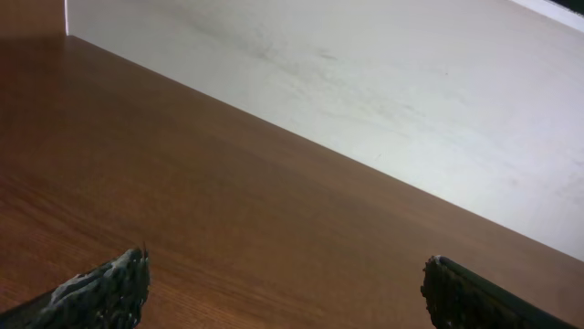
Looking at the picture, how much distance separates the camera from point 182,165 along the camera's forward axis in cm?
40.3

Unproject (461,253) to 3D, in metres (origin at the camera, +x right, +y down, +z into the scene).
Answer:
(0.279, 0.146, 0.487)

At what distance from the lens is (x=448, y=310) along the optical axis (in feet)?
0.285

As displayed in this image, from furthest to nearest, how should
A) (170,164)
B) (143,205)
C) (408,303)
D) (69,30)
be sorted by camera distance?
(69,30) → (170,164) → (408,303) → (143,205)

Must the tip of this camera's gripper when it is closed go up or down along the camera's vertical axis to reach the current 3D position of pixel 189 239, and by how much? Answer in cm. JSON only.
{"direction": "down", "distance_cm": 4.4}

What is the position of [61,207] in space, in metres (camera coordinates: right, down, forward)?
(-0.221, 0.041, 0.280)

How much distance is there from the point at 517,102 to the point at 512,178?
0.159 m

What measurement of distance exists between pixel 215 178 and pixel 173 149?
0.259 ft

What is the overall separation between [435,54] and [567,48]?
20.6cm

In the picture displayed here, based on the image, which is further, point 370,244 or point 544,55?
point 544,55

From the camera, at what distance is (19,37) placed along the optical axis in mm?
525

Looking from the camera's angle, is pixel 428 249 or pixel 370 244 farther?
pixel 428 249

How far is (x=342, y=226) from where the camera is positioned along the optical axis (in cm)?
42.8

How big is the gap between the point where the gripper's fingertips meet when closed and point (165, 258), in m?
0.226

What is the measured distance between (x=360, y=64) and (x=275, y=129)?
0.684 feet

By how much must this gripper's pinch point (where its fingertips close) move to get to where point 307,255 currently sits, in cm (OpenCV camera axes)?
(1.9, 7.4, 25.8)

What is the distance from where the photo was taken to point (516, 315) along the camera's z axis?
6.2 centimetres

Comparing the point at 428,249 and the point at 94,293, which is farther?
the point at 428,249

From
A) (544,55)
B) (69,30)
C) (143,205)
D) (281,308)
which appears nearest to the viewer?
(281,308)

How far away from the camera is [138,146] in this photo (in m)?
0.401

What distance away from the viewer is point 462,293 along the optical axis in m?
0.079

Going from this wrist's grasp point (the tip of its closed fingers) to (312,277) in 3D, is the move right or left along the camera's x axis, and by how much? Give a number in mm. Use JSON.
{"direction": "right", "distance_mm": 23}

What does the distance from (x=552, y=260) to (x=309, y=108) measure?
0.588 metres

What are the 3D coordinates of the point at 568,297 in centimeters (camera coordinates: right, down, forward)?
(47.1, 22.6, 50.3)

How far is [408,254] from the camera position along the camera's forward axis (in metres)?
0.431

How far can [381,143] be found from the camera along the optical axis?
611 millimetres

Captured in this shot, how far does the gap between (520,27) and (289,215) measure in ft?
1.611
